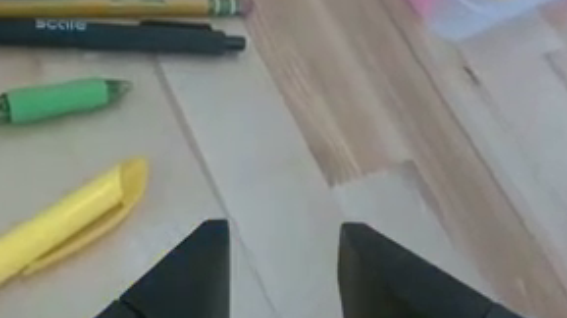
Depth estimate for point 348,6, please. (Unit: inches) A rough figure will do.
Measured from the camera, point 348,6 is 12 inches away.
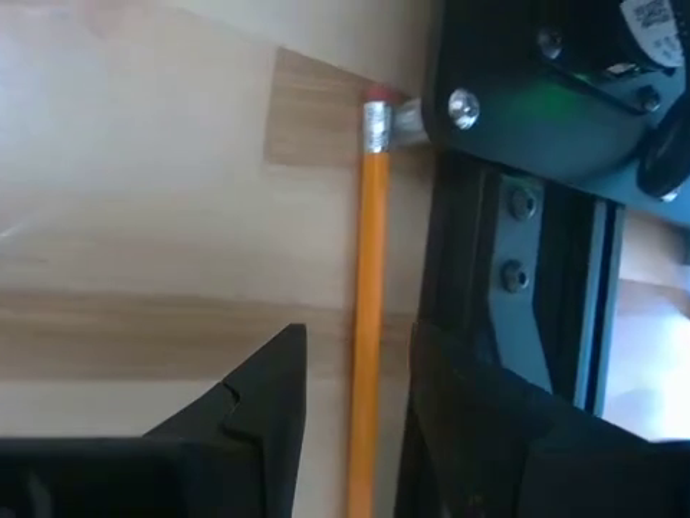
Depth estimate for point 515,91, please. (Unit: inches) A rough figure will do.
Measured from the camera, point 515,91 is 5 inches away.
